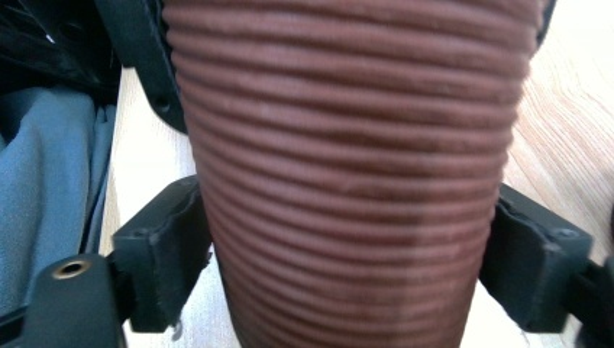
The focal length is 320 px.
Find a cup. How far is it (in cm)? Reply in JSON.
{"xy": [348, 180], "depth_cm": 4.9}
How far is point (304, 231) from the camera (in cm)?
5.3
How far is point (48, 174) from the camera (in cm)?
17.8
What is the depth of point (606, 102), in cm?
18.6
